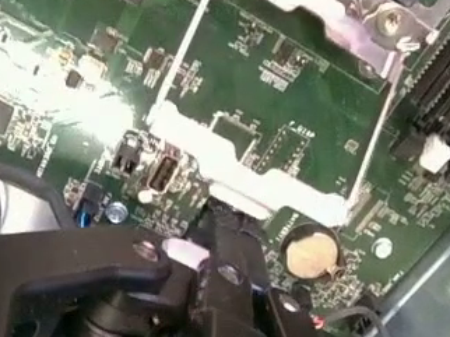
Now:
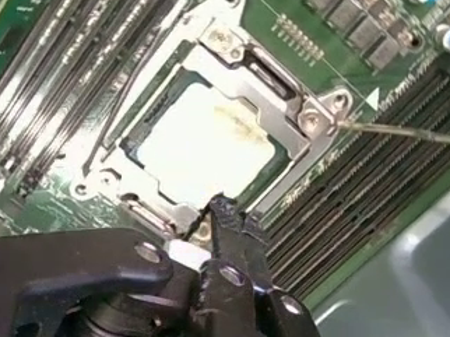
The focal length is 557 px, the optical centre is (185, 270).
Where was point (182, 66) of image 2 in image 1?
out of view
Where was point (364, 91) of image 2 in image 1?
out of view
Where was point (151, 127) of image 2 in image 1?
out of view
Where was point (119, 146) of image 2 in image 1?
out of view
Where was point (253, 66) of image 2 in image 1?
out of view
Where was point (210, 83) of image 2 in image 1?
out of view
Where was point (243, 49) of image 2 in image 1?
out of view
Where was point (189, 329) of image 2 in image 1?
on the gripper
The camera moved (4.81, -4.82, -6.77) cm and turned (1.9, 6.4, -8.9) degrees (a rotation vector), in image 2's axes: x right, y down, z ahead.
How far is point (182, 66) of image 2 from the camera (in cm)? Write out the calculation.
Same point in image 1: out of view, so can't triangulate
Depth ≈ 20.2 cm
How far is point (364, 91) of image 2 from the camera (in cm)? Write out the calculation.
Same point in image 1: out of view, so can't triangulate
Depth ≈ 21.0 cm
